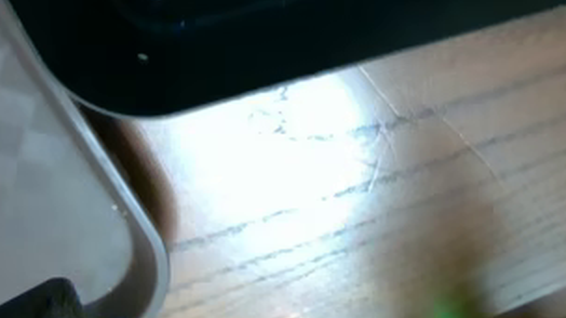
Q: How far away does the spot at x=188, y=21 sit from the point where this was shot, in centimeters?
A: The spot at x=188, y=21 lies at roughly 19.1 cm from the camera.
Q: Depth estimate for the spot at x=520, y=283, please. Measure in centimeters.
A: The depth of the spot at x=520, y=283 is 26.3 cm.
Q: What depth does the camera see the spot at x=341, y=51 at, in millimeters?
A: From the viewpoint of this photo, the spot at x=341, y=51 is 160 mm away.
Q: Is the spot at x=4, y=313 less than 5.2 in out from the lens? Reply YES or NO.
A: YES
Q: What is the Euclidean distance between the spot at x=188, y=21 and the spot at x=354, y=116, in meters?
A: Straight-line distance, the spot at x=188, y=21 to the spot at x=354, y=116: 0.065 m.
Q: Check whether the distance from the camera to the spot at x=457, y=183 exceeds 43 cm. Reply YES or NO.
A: NO
